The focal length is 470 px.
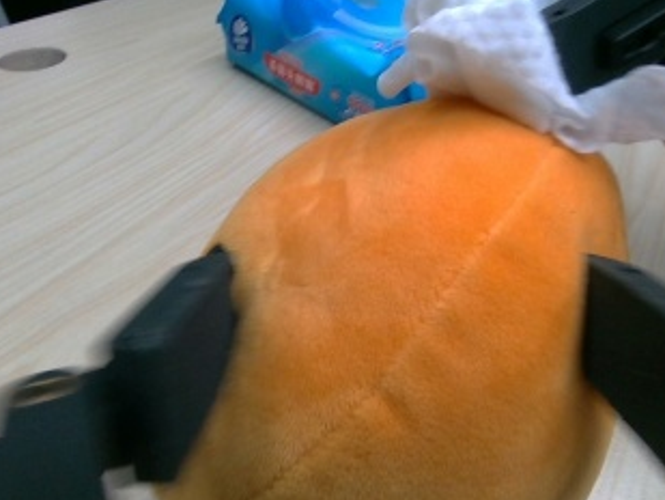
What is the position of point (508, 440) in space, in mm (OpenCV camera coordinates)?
(28, 31, 73)

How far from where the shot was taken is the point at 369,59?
10.66 inches

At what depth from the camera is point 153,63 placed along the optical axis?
38.7cm

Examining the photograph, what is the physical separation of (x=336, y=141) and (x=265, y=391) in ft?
0.18

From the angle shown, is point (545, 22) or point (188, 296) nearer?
point (188, 296)

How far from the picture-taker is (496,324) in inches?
2.93

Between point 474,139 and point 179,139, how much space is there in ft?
0.83

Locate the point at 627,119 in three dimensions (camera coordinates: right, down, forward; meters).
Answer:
(0.061, -0.027, 0.093)

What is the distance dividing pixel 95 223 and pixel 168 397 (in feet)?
0.69

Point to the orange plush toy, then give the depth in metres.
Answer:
(412,315), 0.073 metres

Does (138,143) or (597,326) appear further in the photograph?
(138,143)

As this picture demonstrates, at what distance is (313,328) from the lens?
0.08m

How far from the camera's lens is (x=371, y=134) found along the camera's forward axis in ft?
0.32

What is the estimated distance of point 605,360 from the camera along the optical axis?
7.7 cm

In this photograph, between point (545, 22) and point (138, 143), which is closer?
point (545, 22)

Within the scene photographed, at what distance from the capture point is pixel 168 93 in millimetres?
350

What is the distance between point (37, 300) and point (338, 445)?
0.614 feet

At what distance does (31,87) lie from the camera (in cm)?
35.3
